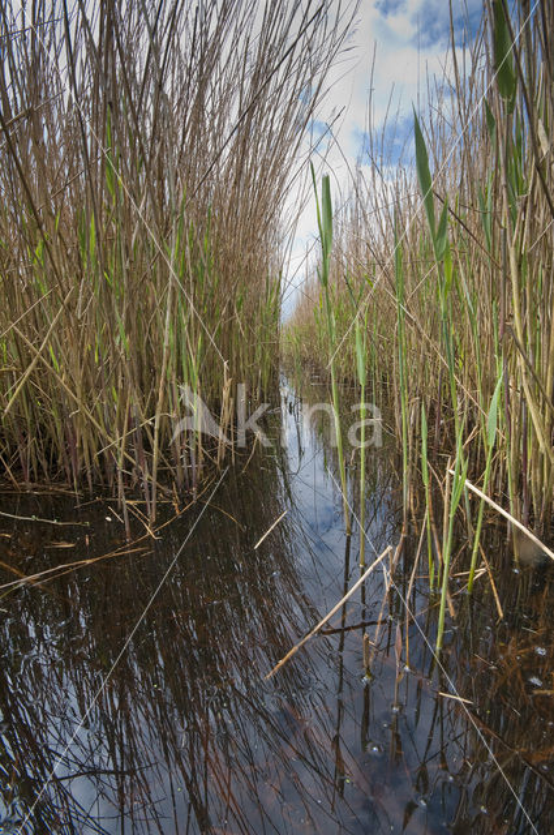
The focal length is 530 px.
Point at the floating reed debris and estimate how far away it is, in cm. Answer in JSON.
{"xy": [330, 613], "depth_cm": 99.2}
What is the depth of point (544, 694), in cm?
88.9
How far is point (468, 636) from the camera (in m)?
1.012
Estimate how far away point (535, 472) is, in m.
1.277
